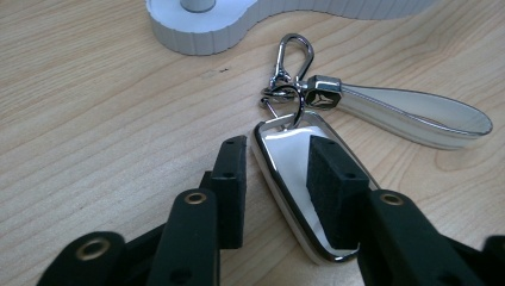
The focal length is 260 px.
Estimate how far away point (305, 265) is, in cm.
10.7
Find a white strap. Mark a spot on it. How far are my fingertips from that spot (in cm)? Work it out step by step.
Where the fingertips would meet: at (274, 160), depth ≈ 11.4 cm
White strap: at (431, 119), depth ≈ 13.7 cm
Forward = object depth − fingertip depth = 13.7 − 11.4 = 2.3 cm
Right of the fingertips ≈ 8.6 cm
Down from the fingertips ≈ -2.0 cm
Total distance = √(forward² + right² + down²) = √(2.3² + 8.6² + (-2.0)²) = 9.1 cm
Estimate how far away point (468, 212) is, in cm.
12.2
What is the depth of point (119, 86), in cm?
13.6
